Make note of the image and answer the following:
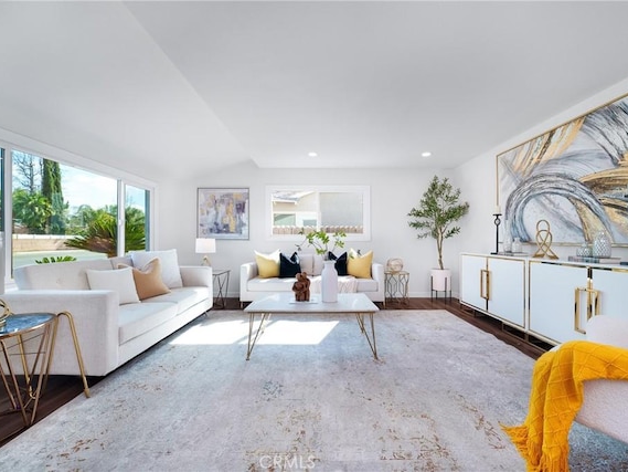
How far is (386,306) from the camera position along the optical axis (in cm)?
429

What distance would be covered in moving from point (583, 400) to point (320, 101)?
8.83 ft

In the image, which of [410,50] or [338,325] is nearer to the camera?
[410,50]

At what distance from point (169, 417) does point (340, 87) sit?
2722 mm

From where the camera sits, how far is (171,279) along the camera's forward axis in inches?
143

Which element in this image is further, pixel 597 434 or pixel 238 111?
pixel 238 111

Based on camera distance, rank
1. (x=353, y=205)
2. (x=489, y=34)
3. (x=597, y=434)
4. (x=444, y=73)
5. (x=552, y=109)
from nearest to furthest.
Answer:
1. (x=597, y=434)
2. (x=489, y=34)
3. (x=444, y=73)
4. (x=552, y=109)
5. (x=353, y=205)

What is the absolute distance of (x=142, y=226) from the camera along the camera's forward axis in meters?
4.59

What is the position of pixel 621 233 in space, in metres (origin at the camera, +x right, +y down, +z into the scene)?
(2.55, -0.02, 2.23)

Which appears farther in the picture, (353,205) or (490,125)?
(353,205)

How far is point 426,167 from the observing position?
16.4 feet

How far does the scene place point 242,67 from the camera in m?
2.21

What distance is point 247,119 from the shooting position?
309 cm

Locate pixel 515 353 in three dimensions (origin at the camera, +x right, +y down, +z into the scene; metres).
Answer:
(1.84, 1.06, 2.49)

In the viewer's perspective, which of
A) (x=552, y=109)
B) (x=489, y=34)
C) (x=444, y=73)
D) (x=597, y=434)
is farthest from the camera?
(x=552, y=109)

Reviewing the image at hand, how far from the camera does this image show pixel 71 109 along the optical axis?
2.59 meters

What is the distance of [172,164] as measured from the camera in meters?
4.48

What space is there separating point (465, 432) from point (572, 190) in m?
2.54

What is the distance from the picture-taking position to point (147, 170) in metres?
4.40

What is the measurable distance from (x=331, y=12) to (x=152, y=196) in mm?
4286

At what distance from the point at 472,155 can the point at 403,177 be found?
1178mm

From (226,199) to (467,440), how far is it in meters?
4.77

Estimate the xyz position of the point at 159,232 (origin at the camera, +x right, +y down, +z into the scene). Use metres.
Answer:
(-2.69, -0.06, 4.94)
